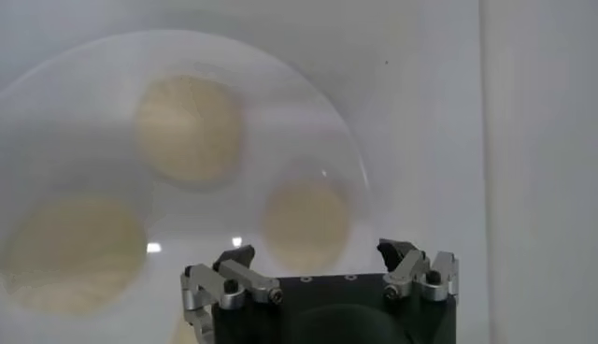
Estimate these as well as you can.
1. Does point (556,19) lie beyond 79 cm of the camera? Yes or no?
No.
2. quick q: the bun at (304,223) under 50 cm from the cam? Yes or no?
Yes.
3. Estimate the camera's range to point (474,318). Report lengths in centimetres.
38.9 cm.
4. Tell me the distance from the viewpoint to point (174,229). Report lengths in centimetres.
25.1 cm.
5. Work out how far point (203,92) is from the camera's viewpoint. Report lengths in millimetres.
255 mm.
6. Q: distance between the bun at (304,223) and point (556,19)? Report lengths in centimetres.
51.8 cm.
